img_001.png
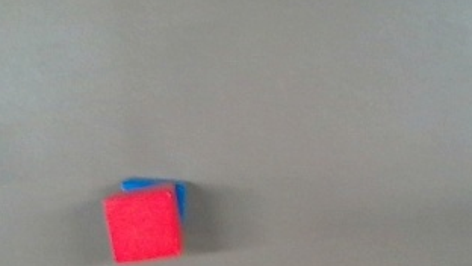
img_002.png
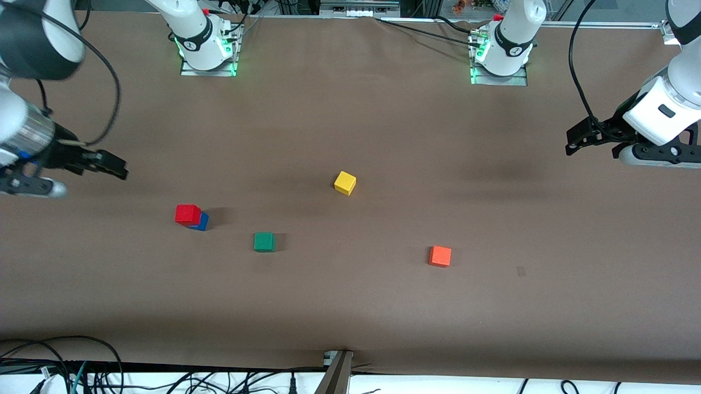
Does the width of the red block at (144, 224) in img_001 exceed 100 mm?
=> no
